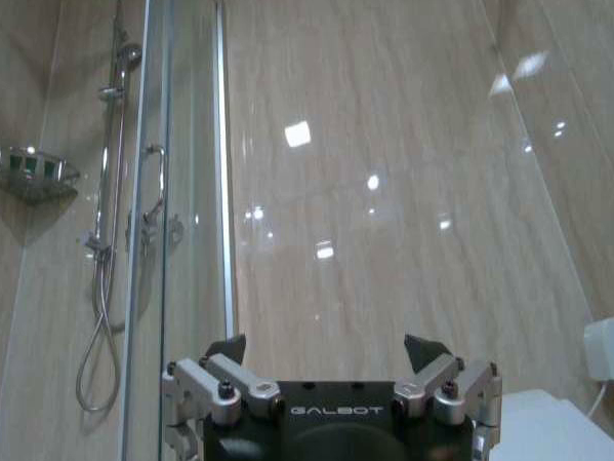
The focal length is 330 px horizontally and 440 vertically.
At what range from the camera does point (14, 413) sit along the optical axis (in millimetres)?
1144

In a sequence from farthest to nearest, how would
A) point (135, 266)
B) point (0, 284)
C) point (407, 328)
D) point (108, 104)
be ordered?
point (108, 104) > point (0, 284) > point (407, 328) > point (135, 266)

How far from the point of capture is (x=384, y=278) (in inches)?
43.57

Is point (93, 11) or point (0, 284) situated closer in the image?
point (0, 284)

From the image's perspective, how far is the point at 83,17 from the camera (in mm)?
1700

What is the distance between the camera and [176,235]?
2.829 ft

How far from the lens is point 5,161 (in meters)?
1.271

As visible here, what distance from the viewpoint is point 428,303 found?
1060mm

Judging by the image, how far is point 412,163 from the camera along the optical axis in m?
1.214

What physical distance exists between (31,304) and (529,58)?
1.911 meters

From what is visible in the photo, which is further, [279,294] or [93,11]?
[93,11]

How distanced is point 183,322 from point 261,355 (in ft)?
1.104

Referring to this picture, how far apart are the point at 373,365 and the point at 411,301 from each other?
0.197 metres

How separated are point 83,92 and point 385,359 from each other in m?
1.586

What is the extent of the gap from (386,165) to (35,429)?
1391mm

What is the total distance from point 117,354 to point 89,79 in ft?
3.352

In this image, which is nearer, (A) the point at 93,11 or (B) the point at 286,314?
(B) the point at 286,314

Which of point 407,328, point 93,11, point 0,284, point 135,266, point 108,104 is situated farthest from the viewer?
point 93,11

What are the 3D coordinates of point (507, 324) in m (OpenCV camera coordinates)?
(0.608, 0.214, 1.003)

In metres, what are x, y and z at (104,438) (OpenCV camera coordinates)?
(-0.659, 0.507, 1.074)

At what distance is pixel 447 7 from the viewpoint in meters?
1.374

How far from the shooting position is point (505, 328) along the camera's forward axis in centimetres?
100.1

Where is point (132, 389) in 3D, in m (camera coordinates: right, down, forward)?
(-0.350, 0.239, 0.666)
